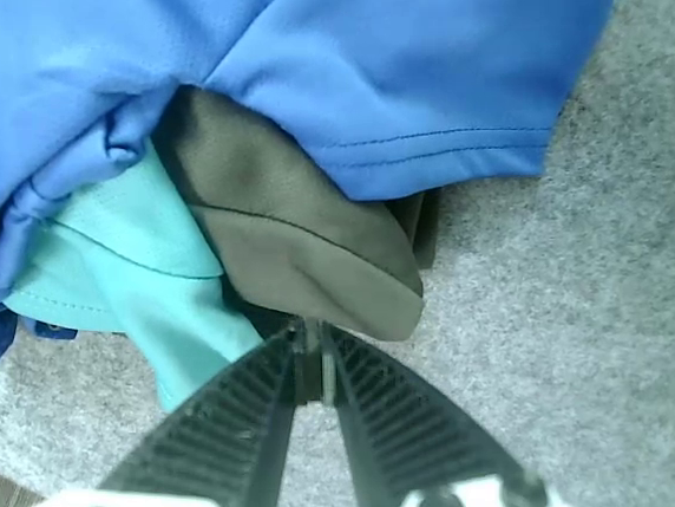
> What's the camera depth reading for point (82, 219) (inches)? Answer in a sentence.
The depth is 5.3in.
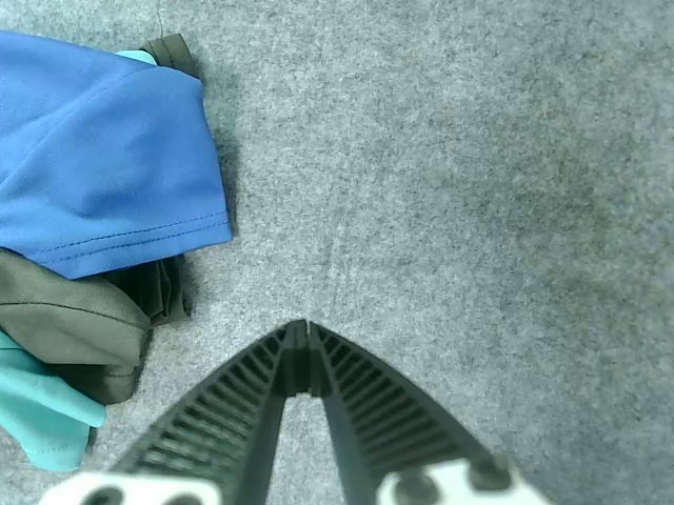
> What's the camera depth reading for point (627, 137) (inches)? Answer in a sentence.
The depth is 10.0in.
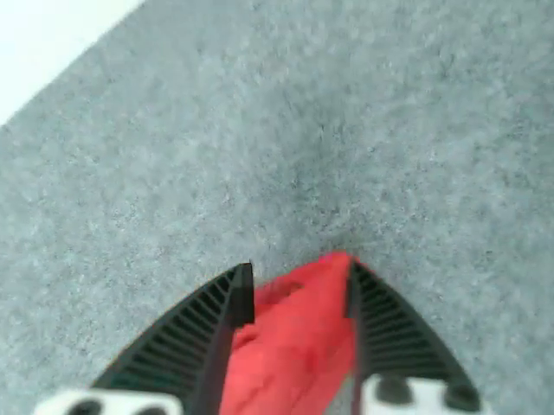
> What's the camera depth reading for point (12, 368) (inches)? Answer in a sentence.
The depth is 12.3in.
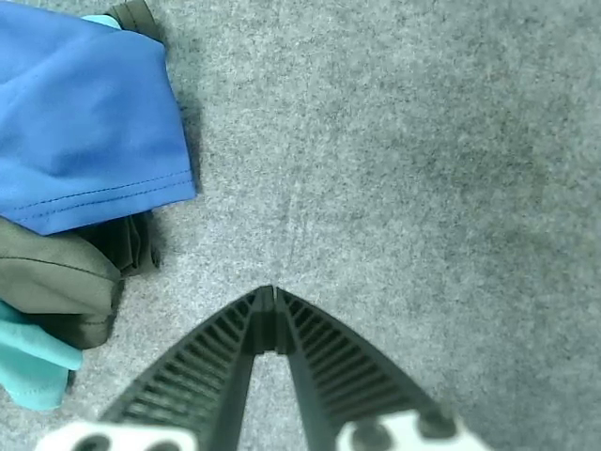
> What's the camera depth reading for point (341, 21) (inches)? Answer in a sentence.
The depth is 9.8in.
